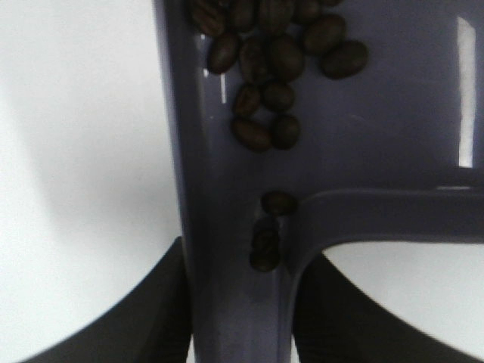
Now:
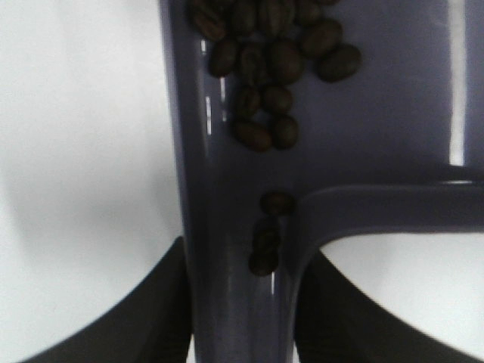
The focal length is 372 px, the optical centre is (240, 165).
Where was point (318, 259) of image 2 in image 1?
on the gripper
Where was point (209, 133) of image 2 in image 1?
moved
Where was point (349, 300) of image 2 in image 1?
on the gripper
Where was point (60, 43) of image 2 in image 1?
out of view
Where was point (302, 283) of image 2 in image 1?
on the gripper
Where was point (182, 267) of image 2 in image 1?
on the gripper
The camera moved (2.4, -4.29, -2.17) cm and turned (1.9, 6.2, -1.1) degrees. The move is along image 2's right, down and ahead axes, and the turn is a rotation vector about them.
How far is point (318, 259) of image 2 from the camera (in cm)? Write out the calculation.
Match in image 1: it moves with the camera, so can't triangulate
Estimated depth ≈ 10.0 cm
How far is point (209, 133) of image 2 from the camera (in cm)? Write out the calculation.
Match in image 1: it moved, so can't triangulate
Estimated depth ≈ 11.3 cm
